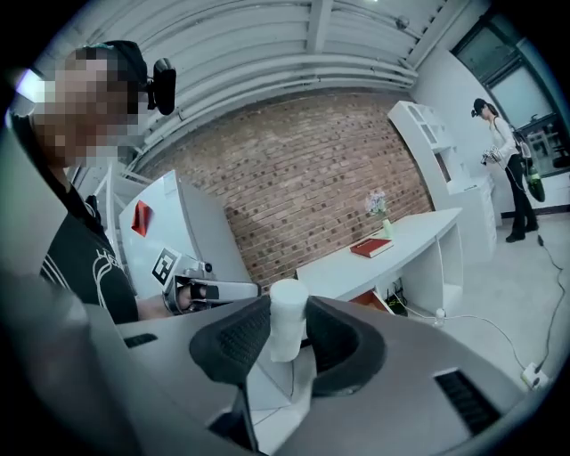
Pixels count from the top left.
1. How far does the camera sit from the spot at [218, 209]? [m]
Looks like 0.992 m.
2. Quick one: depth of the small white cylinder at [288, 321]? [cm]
Looks like 10.6 cm.
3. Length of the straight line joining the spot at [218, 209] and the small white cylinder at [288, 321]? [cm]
That's roughly 106.7 cm.
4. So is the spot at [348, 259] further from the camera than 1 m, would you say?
Nope
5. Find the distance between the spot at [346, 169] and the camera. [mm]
Close to 1208 mm.
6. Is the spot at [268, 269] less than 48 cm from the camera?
Nope
